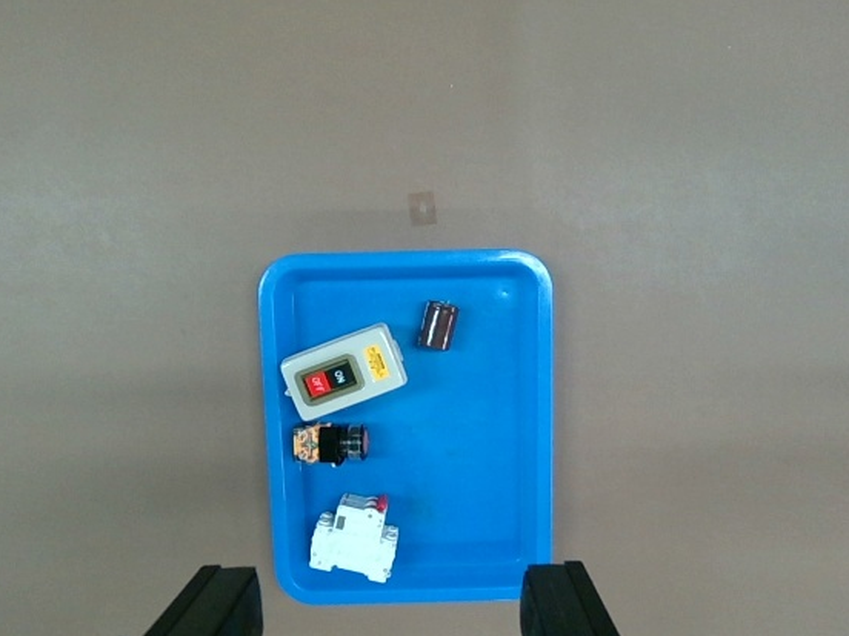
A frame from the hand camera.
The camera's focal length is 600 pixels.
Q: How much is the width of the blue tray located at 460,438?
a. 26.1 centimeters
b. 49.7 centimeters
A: a
